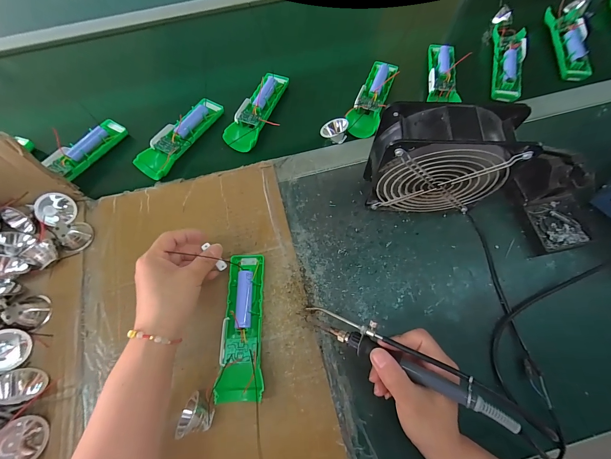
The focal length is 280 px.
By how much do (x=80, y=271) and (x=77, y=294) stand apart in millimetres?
29

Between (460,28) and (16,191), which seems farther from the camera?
(460,28)

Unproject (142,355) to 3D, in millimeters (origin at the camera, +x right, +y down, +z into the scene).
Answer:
(-136, 106, 236)

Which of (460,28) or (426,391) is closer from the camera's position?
(426,391)

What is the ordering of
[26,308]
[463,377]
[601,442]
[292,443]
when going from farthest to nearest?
[601,442] > [26,308] > [292,443] > [463,377]

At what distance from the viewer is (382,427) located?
0.998ft

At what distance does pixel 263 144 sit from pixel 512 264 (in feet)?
2.308

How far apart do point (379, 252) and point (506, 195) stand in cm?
18.4

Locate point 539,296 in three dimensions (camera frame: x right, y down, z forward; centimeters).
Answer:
(27.9, 7.9, 33.5)

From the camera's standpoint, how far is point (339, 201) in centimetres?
39.8

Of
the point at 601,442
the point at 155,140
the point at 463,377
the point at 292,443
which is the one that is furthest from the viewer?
the point at 601,442

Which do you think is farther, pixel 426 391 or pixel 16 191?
pixel 16 191

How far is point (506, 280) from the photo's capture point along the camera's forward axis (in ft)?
1.146

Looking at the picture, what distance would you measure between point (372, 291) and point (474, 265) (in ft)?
0.442

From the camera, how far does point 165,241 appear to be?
298 mm

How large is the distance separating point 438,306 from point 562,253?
0.163 m

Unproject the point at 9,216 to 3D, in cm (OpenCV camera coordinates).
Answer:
(-38.0, -1.7, 36.1)

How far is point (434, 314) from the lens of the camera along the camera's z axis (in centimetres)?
34.3

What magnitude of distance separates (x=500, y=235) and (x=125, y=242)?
0.495 metres

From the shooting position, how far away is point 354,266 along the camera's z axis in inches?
14.56

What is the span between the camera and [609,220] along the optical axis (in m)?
0.335

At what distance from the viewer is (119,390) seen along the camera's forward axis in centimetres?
22.4

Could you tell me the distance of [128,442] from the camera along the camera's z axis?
21.8 centimetres
